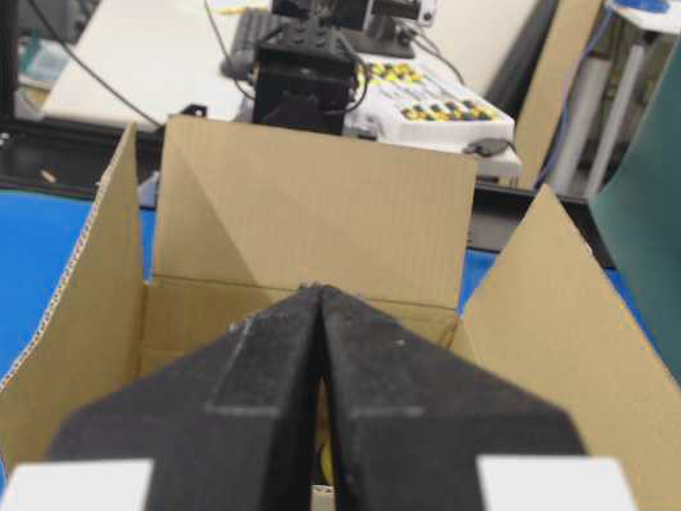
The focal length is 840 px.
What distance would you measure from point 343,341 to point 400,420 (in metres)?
0.031

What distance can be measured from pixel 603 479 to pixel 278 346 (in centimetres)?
5.3

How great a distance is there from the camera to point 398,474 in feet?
0.274

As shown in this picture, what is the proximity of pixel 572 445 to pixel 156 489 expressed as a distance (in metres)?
0.043

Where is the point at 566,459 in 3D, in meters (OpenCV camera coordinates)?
(0.023, 0.020, 0.084)

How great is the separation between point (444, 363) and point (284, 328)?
0.091 ft

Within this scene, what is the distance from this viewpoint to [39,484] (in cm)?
8.0

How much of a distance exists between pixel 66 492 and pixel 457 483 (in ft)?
0.122

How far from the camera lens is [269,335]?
0.413 ft

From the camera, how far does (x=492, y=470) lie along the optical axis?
0.083 m

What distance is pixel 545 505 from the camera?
0.078 m

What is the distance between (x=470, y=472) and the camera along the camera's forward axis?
0.082 metres

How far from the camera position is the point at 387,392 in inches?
3.95

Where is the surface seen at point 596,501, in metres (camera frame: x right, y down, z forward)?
(0.024, 0.023, 0.078)

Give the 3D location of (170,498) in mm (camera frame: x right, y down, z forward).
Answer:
(-16, 23, 79)

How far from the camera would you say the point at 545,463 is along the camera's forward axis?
3.29 inches

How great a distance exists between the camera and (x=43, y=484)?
80 mm
